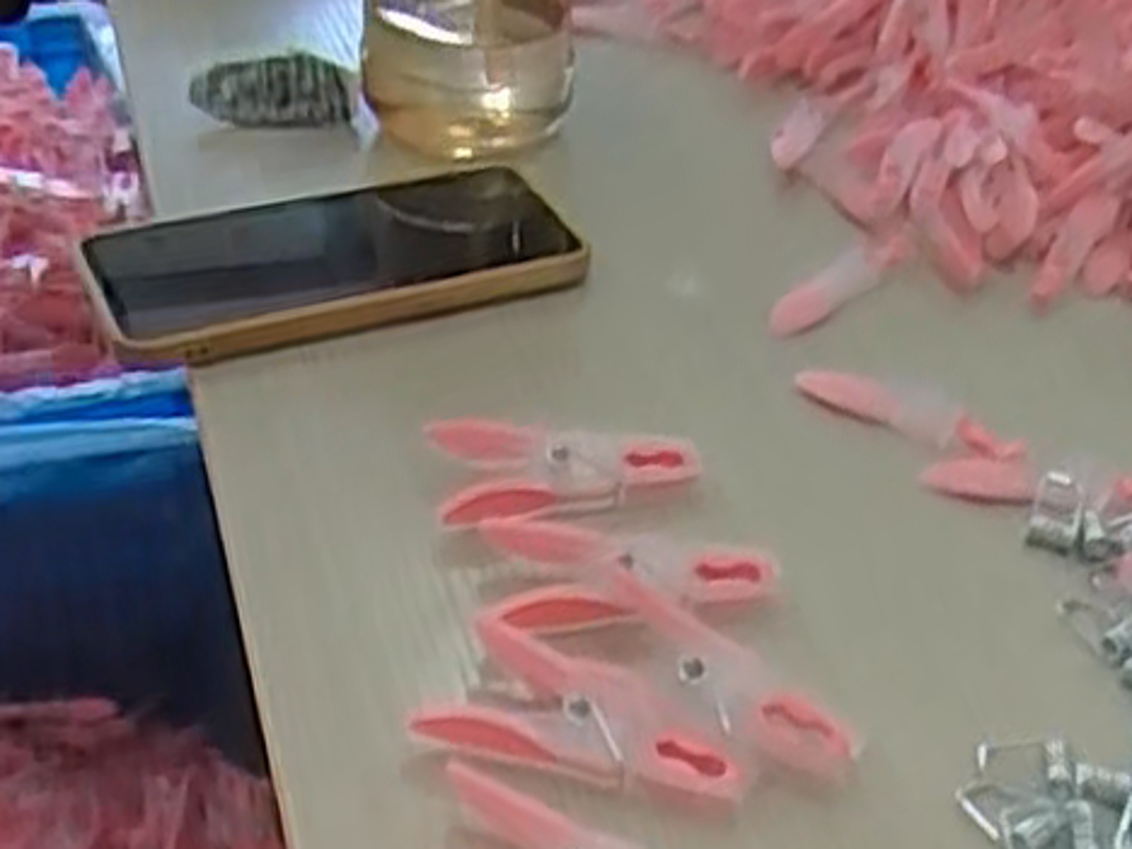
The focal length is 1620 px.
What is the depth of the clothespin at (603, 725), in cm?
37.5
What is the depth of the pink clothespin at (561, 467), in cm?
46.2
